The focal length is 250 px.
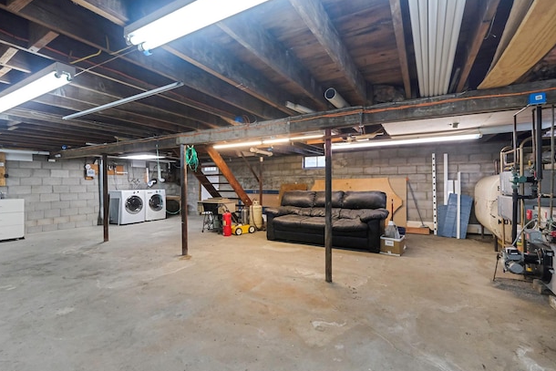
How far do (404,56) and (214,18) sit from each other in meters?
1.32

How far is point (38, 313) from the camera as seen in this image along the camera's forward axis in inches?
94.2

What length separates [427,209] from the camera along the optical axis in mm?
5605

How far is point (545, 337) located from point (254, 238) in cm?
432

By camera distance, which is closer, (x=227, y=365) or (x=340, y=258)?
(x=227, y=365)

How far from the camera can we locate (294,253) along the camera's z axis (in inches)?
165

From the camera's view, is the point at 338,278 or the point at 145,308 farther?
the point at 338,278

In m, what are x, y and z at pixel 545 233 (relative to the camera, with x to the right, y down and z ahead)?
(2.58, 0.47, 2.40)

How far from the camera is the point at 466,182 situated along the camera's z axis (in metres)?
5.31

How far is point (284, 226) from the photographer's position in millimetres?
4972

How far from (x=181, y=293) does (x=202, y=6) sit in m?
2.66

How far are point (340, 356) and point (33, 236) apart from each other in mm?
7404

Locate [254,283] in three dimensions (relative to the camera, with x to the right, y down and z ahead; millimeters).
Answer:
(-279, 1174, 3005)

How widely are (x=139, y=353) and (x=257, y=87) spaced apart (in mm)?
2357

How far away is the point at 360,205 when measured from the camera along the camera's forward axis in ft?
16.6

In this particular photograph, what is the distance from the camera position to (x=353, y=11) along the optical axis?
4.90 ft

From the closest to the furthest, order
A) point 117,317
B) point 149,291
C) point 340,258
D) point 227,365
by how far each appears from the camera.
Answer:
point 227,365
point 117,317
point 149,291
point 340,258

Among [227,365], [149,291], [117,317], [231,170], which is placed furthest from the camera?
[231,170]

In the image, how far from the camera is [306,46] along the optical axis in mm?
1882

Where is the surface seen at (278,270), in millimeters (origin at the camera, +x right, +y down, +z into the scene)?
(6, 1162, 3418)

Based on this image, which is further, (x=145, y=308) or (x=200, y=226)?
(x=200, y=226)

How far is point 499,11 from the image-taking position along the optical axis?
1.52 m

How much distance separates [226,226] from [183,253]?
5.05 ft
